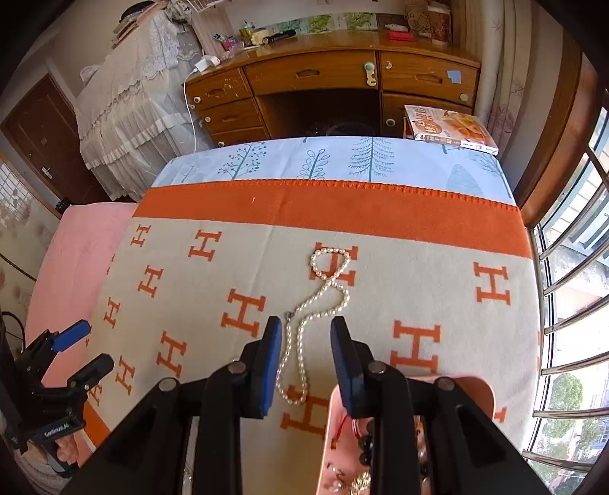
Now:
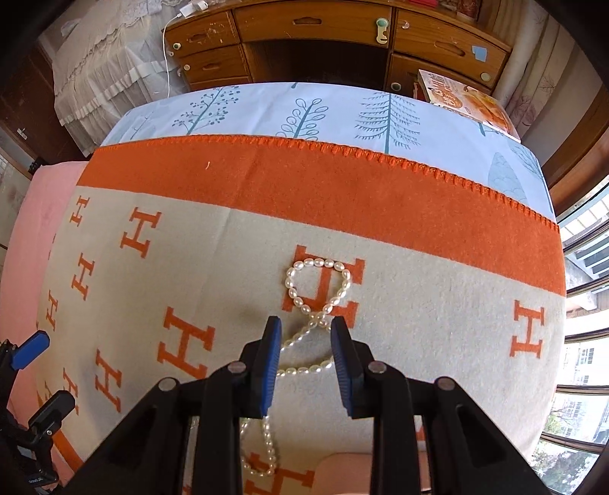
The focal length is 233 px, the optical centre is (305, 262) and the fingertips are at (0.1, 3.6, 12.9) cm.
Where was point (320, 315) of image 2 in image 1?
[332, 279]
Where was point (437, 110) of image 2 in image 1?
[410, 142]
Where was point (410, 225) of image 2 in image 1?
[385, 223]
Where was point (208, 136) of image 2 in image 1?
[250, 180]
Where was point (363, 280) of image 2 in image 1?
[357, 257]
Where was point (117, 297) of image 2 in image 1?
[186, 290]
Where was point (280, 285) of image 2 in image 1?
[307, 265]
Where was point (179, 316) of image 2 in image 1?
[240, 293]
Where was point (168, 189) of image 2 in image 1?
[224, 216]
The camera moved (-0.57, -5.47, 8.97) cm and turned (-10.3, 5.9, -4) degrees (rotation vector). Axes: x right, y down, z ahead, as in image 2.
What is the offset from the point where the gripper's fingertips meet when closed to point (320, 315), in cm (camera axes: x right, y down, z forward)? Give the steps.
In image 1: (332, 279)
Lens distortion: small
Corrected for the turn = (332, 279) rotated by (10.3, -5.9, 4) degrees = (308, 238)
Parallax in y = 238 - 315 = -77 px
Pixels from centre = 238 - 262 = -24 px
Depth = (focal length * move down - pixels from centre * move ahead) / parallax = (233 * (-5.47) - (-24) * 8.97) / (-77) = (-1274.51 - (-215.28)) / (-77) = -1059.23 / (-77) = 13.8 cm
Right of the camera = (x - centre x) * depth / focal length = (320 - 305) * 13.8 / 233 = 0.9 cm
Down from the camera = (y - centre y) * depth / focal length = (315 - 262) * 13.8 / 233 = 3.1 cm
Offset = (right, down, depth) - fingertips = (0.9, 3.1, 13.8) - (0.1, 3.6, 12.9) = (0.8, -0.5, 0.9) cm
Between the fingers? maybe
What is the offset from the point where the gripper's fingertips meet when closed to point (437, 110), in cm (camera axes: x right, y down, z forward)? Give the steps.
In image 1: (410, 142)
Lens distortion: too large to triangulate
Depth by eye ≈ 18.7 cm
Right of the camera ≈ 14.7 cm
Down from the camera ≈ -16.9 cm
Offset = (right, down, depth) - fingertips = (14.7, -16.9, 18.7) - (0.1, 3.6, 12.9) = (14.6, -20.5, 5.8) cm
Between the fingers? no
